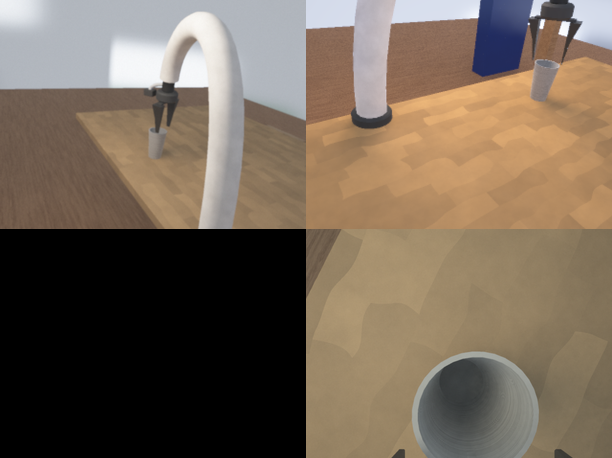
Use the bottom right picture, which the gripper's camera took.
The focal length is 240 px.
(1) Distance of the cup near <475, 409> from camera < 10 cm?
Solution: no
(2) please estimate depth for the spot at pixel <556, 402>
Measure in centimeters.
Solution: 24.0
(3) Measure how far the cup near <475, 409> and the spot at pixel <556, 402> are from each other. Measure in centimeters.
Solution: 8.9
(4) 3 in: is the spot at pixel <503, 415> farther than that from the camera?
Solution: yes
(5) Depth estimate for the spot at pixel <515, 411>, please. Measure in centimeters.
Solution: 15.1
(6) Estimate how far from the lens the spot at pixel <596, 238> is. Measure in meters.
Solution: 0.239
